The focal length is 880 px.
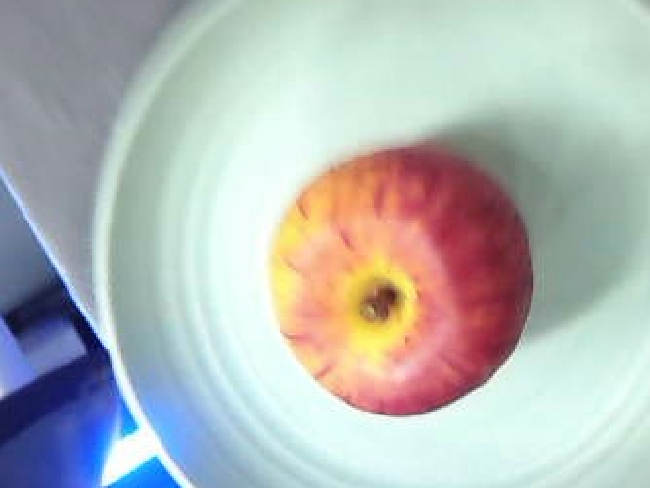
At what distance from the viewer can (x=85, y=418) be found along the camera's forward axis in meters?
0.121

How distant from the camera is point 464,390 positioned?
22.7 centimetres

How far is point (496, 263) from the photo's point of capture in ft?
0.727

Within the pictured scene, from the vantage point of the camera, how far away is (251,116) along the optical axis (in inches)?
11.12

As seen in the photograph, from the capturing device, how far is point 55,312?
0.321 metres

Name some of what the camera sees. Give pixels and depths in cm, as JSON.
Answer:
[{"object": "pale green plate", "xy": [602, 130], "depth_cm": 26.3}]

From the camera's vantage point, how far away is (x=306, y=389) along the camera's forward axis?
29.6 cm

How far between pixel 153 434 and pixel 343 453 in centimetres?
6.1

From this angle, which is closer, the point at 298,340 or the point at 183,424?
the point at 298,340

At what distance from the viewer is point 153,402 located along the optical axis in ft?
0.951

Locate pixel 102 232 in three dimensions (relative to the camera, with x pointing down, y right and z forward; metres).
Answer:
(-0.004, -0.068, 0.282)

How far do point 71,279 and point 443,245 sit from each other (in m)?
0.152

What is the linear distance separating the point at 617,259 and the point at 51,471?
0.200 m

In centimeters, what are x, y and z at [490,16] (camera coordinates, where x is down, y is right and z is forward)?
(-6.9, 5.0, 26.2)

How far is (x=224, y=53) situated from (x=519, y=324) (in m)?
0.121

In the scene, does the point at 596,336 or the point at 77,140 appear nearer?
the point at 596,336

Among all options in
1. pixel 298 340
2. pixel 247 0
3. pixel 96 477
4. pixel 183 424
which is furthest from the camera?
pixel 183 424

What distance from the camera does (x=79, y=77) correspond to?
0.997 ft
